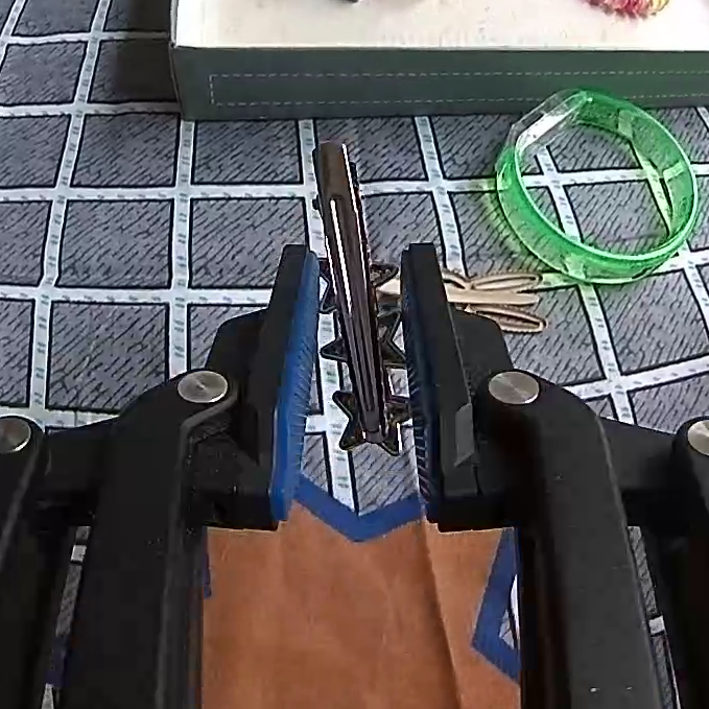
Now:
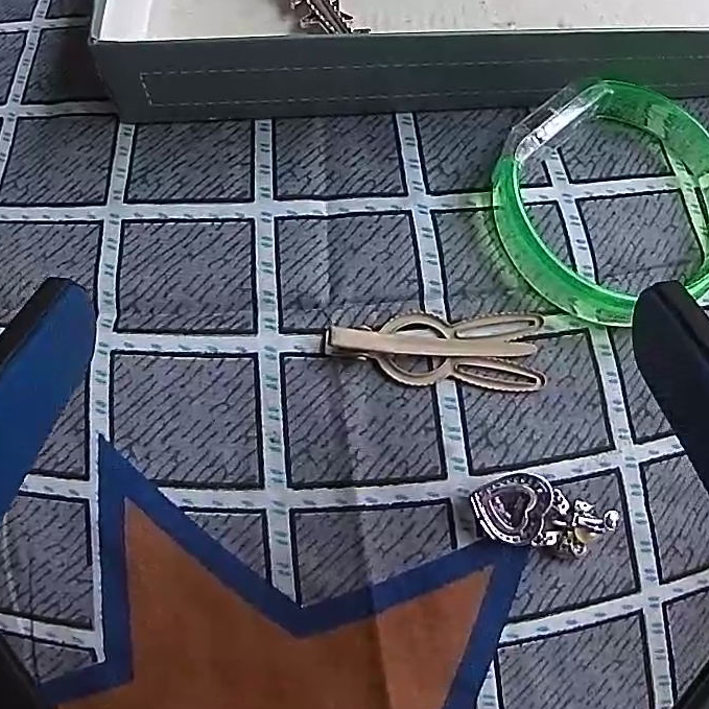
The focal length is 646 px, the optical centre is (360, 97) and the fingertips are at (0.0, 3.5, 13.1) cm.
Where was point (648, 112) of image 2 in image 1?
[619, 118]
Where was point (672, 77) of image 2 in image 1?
[639, 90]
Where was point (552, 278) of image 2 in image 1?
[551, 242]
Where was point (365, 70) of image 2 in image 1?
[395, 78]
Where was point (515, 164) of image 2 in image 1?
[515, 154]
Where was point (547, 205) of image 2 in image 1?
[540, 189]
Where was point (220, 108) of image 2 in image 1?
[272, 108]
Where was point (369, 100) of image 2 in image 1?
[393, 105]
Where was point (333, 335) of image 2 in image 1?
[376, 287]
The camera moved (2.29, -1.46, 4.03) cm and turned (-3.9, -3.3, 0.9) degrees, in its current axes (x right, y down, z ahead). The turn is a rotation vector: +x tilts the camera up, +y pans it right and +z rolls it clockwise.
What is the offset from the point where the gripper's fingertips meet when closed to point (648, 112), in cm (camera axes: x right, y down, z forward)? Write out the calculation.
Match in image 1: (619, 118)
Lens distortion: noticeable, but triangulation still works here
Without the rotation = (619, 118) rotated by (3.9, 3.3, -0.9) degrees = (663, 70)
Shift in y = 70 - 112 = -42 px
Pixels from centre = 70 - 97 = -27 px
Depth = (focal length · move down - pixels from centre · move ahead) / shift = (646 · (-1.46) - (-27) · 4.03) / (-42) = (-943.16 - (-108.81)) / (-42) = -834.35 / (-42) = 19.9 cm
Right of the camera ≈ 9.6 cm
Down from the camera ≈ 0.5 cm
From the fingertips = (right, down, depth) - fingertips = (9.6, 0.5, 19.9) - (0.0, 3.5, 13.1) = (9.6, -3.0, 6.8) cm
Between the fingers? no
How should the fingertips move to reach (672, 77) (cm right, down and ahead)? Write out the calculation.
Match in image 1: (639, 90)
Lens distortion: noticeable, but triangulation still works here
Without the rotation = (639, 90) rotated by (3.9, 3.3, -0.9) degrees = (685, 40)
Shift in y = 40 - 77 = -37 px
Pixels from centre = 40 - 97 = -57 px
Depth = (focal length · move down - pixels from centre · move ahead) / shift = (646 · (-1.46) - (-57) · 4.03) / (-37) = (-943.16 - (-229.71)) / (-37) = -713.45 / (-37) = 19.3 cm
Right of the camera ≈ 10.2 cm
Down from the camera ≈ -0.7 cm
From the fingertips = (right, down, depth) - fingertips = (10.2, -0.7, 19.3) - (0.0, 3.5, 13.1) = (10.2, -4.2, 6.2) cm
Between the fingers? no
